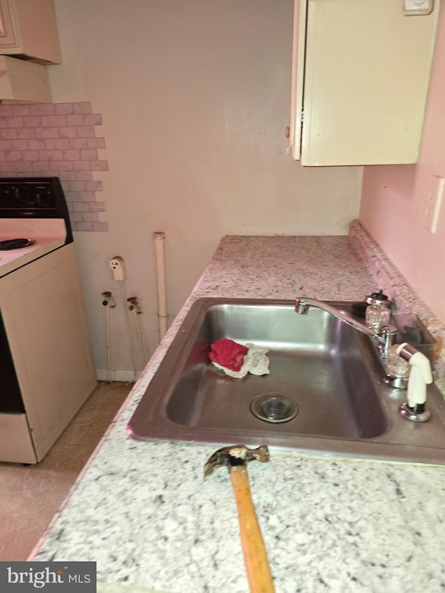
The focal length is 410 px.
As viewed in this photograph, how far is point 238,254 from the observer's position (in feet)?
6.11

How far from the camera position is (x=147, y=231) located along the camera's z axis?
2.29 m

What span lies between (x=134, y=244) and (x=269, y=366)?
4.55ft

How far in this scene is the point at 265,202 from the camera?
2129 mm

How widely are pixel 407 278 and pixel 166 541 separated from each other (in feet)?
3.18

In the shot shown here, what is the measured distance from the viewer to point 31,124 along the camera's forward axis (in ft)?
7.07

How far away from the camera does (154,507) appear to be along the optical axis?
0.58 meters

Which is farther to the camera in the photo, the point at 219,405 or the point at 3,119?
the point at 3,119

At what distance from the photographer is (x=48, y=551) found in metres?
0.53

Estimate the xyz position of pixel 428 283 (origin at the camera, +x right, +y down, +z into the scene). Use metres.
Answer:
(0.51, -0.03, 1.02)

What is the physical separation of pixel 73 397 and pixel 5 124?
4.99 ft

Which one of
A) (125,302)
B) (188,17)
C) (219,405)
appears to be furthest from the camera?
(125,302)

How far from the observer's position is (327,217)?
2.12 meters

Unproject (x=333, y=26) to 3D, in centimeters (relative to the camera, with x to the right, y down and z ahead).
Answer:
(26, -63, 97)

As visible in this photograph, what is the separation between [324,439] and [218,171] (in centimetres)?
168

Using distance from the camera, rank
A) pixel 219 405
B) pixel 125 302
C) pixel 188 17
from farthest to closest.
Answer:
pixel 125 302
pixel 188 17
pixel 219 405

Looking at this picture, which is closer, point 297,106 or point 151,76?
point 297,106

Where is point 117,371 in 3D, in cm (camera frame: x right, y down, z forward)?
(-67, 48, 264)

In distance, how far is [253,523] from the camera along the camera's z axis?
0.55m

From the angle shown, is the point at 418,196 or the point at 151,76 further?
the point at 151,76

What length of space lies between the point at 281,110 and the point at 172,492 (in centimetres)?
182

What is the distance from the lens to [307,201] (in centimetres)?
210

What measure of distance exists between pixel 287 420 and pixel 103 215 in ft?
5.60
